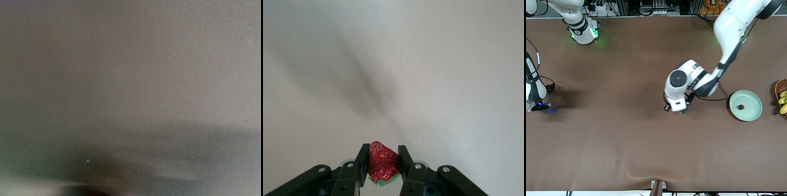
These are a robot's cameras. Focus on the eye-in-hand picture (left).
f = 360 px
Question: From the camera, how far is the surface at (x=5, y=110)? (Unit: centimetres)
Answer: I'd say 10.8 cm.

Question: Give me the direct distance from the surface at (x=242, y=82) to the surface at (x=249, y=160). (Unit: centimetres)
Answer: They're about 4.0 cm apart.

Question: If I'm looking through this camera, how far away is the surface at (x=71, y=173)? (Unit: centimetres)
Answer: 13.6 cm.

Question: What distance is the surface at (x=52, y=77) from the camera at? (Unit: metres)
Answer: 0.097 m from the camera.

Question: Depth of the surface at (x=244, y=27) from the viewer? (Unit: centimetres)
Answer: Its depth is about 8.4 cm.

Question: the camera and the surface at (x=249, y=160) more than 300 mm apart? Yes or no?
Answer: no

